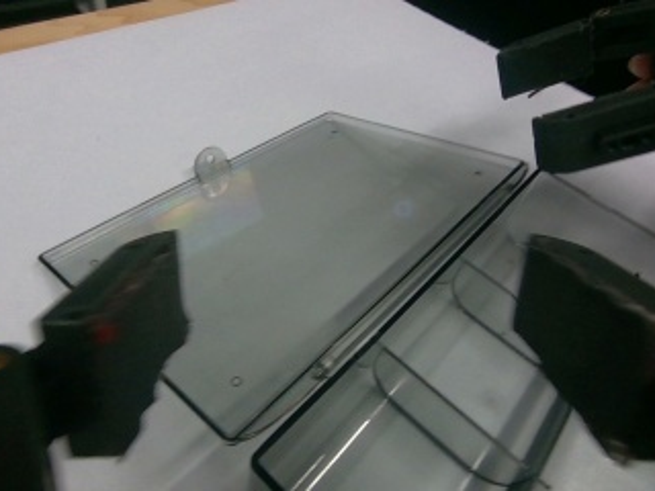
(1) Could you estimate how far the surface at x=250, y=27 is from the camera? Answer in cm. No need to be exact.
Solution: around 35cm
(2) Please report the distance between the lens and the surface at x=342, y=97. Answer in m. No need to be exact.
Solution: around 0.31m
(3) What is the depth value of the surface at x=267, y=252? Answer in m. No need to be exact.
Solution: around 0.21m
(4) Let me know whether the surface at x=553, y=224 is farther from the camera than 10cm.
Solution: yes
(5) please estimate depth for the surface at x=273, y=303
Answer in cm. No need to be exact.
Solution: around 19cm
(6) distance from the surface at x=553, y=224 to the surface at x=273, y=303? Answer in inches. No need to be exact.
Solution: around 7in
